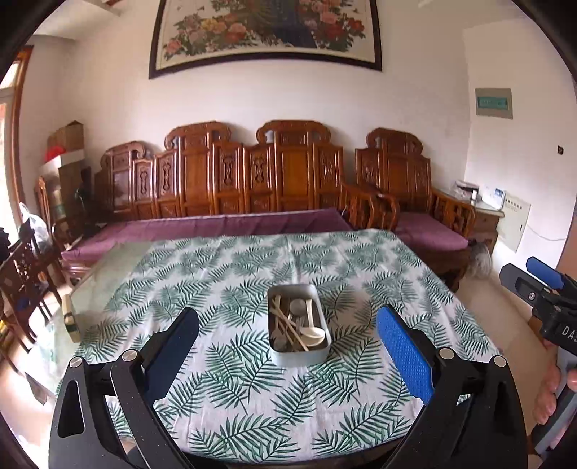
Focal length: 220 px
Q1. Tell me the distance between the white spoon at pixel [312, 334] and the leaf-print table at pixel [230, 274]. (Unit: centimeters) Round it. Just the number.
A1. 35

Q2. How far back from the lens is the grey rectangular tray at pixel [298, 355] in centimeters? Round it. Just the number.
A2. 38

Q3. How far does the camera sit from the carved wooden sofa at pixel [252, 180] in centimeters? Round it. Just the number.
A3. 147

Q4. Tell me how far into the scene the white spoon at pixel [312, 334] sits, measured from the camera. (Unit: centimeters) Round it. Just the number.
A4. 45

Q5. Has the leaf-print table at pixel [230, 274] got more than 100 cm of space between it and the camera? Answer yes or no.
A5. no

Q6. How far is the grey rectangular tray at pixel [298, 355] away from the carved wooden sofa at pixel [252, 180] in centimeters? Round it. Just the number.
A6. 130

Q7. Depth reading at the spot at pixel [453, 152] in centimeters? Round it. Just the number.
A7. 149

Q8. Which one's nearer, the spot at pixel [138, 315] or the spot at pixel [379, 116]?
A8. spot at pixel [138, 315]

